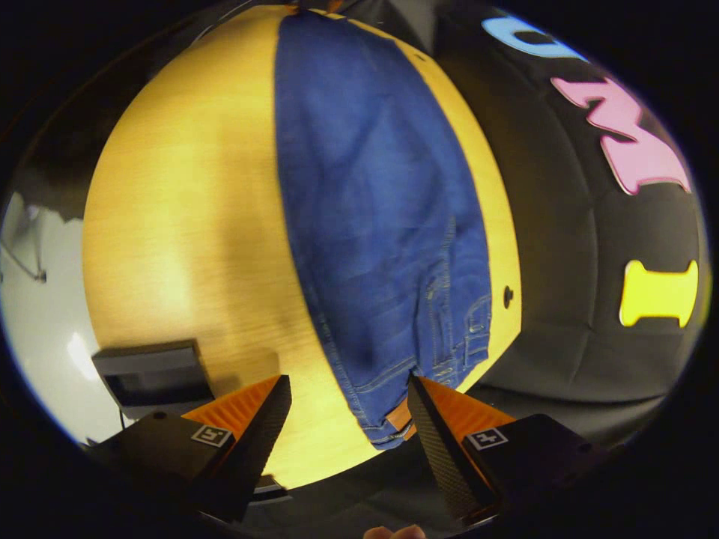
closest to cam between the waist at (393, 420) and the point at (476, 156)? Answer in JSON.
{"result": "waist at (393, 420)"}
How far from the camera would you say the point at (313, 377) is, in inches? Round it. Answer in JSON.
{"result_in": 7}
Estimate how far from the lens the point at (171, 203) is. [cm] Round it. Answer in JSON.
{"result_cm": 12}
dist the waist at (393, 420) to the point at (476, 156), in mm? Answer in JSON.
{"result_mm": 582}
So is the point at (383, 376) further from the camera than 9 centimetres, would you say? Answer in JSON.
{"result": true}
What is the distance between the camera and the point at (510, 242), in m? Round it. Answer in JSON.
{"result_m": 0.50}
